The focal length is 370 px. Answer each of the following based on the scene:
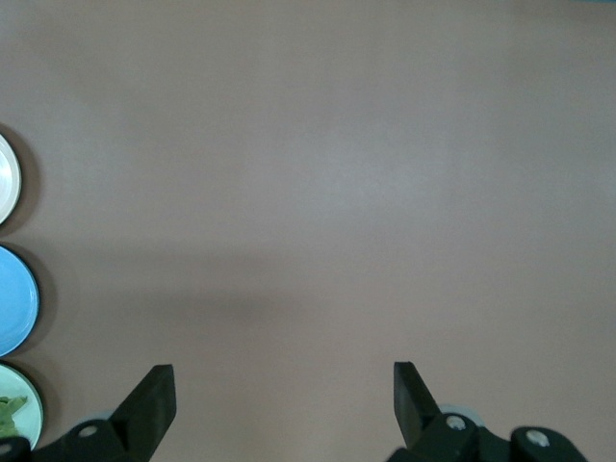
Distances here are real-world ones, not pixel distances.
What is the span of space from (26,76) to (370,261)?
24.98 inches

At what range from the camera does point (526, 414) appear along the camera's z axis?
2.140 feet

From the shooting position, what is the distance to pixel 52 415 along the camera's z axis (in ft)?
2.088

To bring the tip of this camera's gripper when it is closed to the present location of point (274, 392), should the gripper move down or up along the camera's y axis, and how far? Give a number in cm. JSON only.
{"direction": "down", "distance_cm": 21.8}

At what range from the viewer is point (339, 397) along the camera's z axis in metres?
0.647

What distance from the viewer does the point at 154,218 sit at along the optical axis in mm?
618

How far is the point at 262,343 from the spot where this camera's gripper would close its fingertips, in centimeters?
49.7

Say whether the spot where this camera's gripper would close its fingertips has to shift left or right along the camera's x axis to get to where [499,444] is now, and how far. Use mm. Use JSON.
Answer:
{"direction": "right", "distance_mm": 63}

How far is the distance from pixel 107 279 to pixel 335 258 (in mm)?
386

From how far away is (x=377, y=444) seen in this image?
653 millimetres

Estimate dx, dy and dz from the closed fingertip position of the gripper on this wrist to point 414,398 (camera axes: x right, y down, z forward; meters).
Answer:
(0.045, -0.006, -0.043)

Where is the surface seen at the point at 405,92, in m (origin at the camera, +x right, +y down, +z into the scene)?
(0.156, -0.229, 0.607)

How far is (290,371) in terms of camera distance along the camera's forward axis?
642 mm

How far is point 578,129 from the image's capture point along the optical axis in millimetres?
615

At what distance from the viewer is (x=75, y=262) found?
2.036 feet

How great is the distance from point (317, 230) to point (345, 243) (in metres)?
0.052

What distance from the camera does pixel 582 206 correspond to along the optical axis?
2.053ft

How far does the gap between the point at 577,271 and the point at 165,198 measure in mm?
712

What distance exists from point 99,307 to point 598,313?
33.74 inches

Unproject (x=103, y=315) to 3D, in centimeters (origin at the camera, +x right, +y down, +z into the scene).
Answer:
(-35.1, 14.0, 62.7)

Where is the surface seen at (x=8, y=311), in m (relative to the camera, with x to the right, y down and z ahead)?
(-0.502, 0.131, 0.613)

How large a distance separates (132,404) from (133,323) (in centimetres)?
57.5
